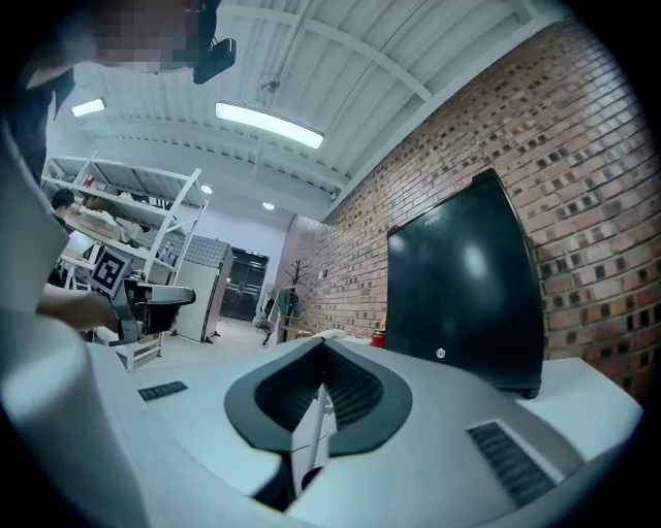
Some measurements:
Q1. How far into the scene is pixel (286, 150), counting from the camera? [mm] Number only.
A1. 1879

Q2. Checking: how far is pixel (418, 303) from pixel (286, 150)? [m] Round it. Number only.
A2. 2.43

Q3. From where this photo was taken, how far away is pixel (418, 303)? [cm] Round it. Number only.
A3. 38

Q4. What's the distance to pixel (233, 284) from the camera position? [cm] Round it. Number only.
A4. 533

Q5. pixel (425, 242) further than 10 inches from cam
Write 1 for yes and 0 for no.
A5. 1

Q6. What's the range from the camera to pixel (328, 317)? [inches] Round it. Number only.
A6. 63

